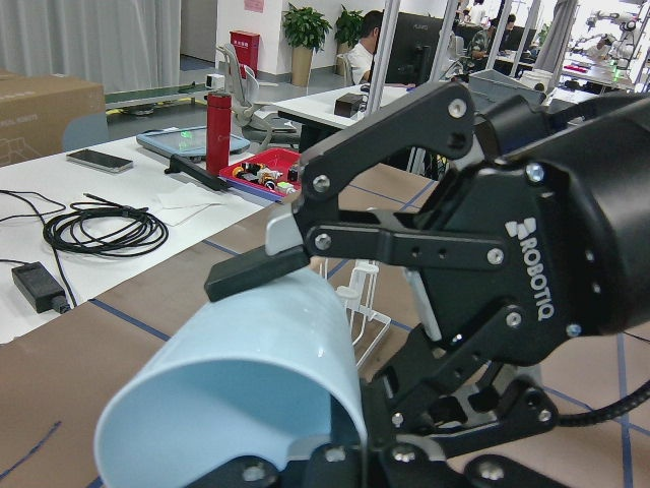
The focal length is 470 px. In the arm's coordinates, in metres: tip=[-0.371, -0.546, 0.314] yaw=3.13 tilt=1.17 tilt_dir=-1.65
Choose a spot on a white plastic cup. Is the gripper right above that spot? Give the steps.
White plastic cup: pixel (242, 381)
Where the gripper would land: (364, 414)
Offset right in the picture ≈ -0.044 m
Offset up in the picture ≈ 0.026 m
Picture right, in the arm's axes = (cos(yaw), sin(yaw)) = (cos(3.13), sin(3.13)) = (-1.000, 0.012)
Picture up, in the arm's axes = (-sin(yaw), cos(yaw)) = (-0.012, -1.000)
Move = offset right × picture right + offset up × picture up = -0.044 × (-1.000, 0.012) + 0.026 × (-0.012, -1.000) = (0.044, -0.027) m
New position = tip + move = (-0.371, -0.546) + (0.044, -0.027) = (-0.327, -0.573) m
Distance to move = √(0.044² + (-0.027)²) = 0.052 m
Lined up (within 0.02 m)? 0.052 ≥ 0.02, so no
